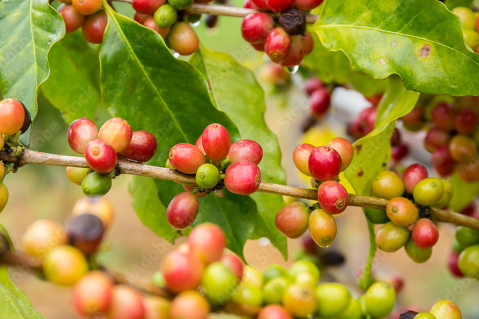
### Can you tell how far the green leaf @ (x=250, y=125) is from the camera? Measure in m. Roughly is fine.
0.35 m

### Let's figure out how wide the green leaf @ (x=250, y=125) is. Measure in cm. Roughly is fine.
5 cm

